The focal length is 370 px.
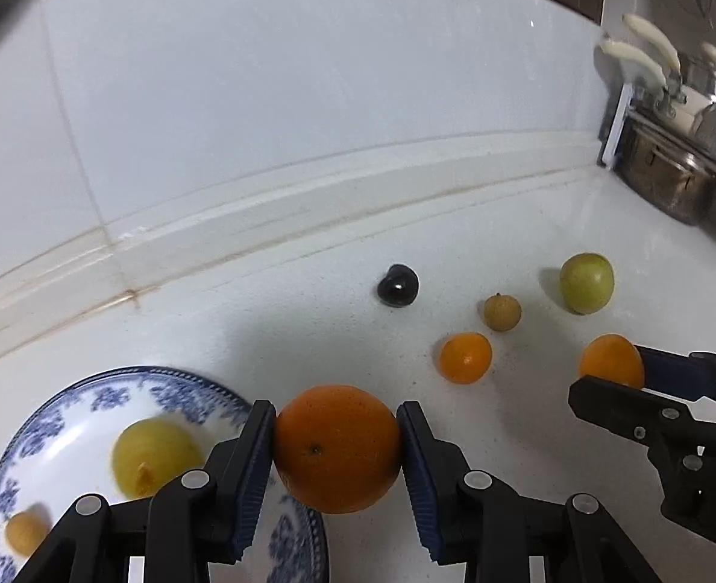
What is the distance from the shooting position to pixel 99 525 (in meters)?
0.05

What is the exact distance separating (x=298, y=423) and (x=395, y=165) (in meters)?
0.29

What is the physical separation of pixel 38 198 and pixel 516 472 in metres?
0.36

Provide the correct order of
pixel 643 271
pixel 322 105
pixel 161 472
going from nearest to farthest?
pixel 161 472, pixel 322 105, pixel 643 271

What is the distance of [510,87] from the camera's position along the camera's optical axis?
13.87 inches

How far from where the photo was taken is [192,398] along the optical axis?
189 millimetres

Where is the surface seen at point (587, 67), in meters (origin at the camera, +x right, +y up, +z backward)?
(0.339, 0.330, -0.390)

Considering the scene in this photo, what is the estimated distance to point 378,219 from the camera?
34.4 centimetres

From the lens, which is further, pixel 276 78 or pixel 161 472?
pixel 276 78

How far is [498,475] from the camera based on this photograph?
0.574 feet

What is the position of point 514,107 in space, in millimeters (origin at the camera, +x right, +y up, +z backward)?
(188, 221, -376)

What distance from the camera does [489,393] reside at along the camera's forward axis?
0.703 feet

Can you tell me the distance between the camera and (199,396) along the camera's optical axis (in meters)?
0.19

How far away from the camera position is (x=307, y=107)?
263 millimetres

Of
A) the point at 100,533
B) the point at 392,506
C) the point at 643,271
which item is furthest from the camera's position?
the point at 643,271

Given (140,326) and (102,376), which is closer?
(102,376)

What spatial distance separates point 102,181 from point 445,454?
0.27 meters

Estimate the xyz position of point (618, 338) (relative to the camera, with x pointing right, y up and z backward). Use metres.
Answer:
(0.120, -0.019, -0.139)

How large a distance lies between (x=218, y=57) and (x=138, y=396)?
0.23 metres

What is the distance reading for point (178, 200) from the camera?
0.26 metres

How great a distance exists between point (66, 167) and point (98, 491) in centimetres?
21.1

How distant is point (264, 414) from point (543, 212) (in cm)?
39.1

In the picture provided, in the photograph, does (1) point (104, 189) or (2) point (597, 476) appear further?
(1) point (104, 189)
